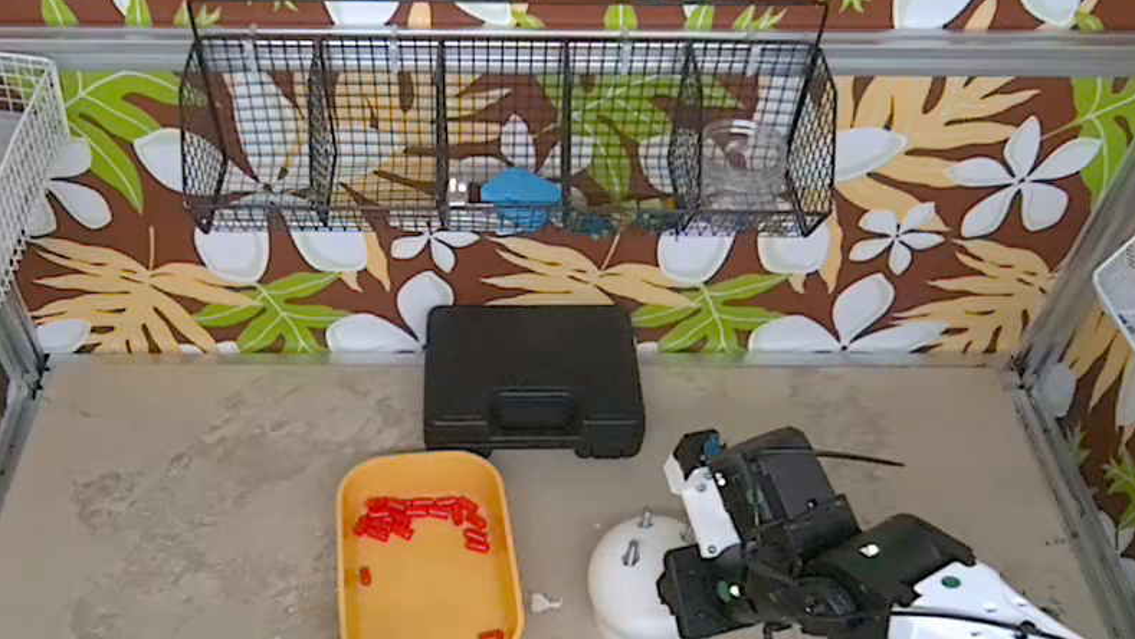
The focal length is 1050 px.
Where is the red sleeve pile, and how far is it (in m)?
(391, 515), 1.081 m
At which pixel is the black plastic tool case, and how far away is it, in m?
(498, 374), 1.162 m
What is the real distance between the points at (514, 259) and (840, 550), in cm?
63.5
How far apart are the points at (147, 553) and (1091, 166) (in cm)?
103.1
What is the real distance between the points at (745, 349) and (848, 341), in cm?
12.0
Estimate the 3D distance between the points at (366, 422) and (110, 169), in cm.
36.9
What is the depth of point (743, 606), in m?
0.721
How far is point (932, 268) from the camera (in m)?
1.169
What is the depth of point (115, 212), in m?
1.108
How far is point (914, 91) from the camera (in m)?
1.007
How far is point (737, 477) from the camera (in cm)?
67.3
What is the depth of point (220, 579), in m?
1.047
